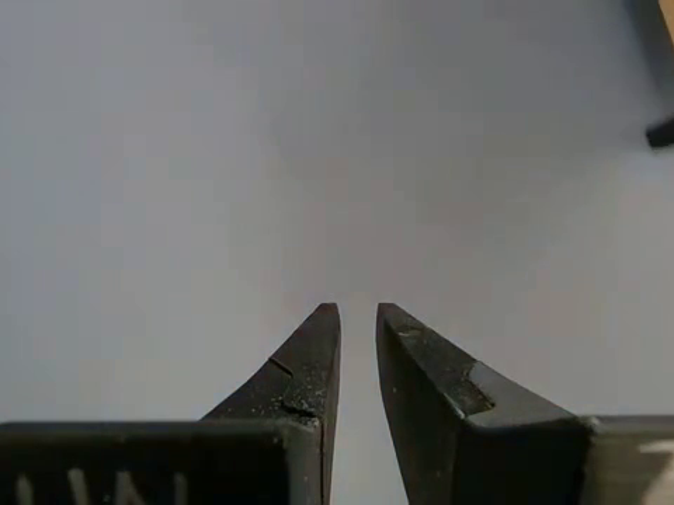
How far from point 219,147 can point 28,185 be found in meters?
0.116

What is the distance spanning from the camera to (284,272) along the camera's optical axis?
0.246m

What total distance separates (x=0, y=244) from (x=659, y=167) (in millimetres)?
359

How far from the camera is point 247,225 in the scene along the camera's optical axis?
0.805 feet

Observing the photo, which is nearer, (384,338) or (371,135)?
(384,338)

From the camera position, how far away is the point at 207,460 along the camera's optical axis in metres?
0.035

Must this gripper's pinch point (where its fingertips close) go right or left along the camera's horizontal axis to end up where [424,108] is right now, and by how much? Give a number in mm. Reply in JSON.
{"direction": "right", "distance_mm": 36}

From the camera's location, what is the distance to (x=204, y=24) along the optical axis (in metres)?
0.240

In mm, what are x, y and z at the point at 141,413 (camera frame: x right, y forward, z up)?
(-114, 261, -94)

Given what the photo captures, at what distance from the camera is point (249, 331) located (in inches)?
9.87

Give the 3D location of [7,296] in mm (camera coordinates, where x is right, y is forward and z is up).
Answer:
(-196, 263, -26)

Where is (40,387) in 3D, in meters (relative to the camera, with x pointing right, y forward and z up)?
(-0.179, 0.267, -0.082)

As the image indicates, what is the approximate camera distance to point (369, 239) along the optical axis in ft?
0.787

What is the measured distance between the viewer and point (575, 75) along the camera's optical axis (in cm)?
22.5

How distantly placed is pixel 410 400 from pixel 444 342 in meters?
0.012

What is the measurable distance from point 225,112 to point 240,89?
0.015 meters

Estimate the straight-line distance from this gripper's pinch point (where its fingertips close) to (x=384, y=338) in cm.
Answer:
1.6

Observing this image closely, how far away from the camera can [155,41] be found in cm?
24.3

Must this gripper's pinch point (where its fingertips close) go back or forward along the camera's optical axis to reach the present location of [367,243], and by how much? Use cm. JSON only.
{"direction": "forward", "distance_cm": 13.1}

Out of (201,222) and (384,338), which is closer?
(384,338)

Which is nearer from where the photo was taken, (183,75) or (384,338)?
(384,338)

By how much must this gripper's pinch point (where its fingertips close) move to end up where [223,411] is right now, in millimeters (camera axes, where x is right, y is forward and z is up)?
(-23, -50, -2)

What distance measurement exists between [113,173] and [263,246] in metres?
0.095

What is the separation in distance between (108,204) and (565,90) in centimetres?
24.8

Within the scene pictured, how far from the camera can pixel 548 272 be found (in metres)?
0.235
